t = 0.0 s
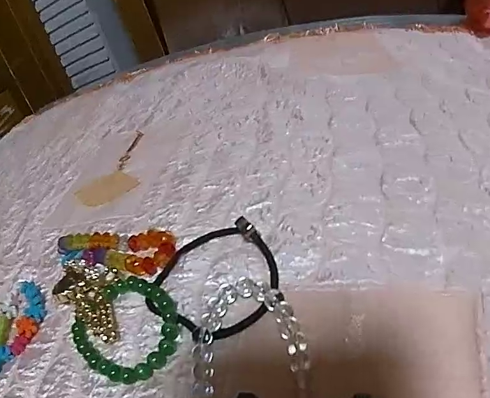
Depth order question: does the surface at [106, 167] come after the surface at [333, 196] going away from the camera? Yes.
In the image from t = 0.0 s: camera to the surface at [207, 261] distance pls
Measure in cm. Roughly 19.1 centimetres.
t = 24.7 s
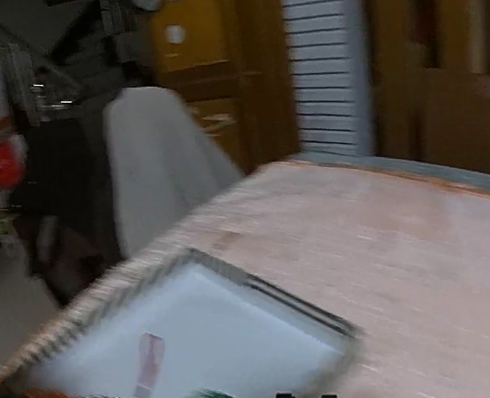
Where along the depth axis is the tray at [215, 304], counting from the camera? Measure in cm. Roughly 38.1 centimetres.
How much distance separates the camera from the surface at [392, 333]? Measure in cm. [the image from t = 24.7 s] Roughly 30.0 centimetres.
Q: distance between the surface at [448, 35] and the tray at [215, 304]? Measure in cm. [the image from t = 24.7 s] Roughly 91.5 centimetres.
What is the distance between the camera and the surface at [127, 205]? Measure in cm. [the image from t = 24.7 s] Roughly 95.4 centimetres.
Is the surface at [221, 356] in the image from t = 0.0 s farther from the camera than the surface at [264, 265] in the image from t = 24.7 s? No.
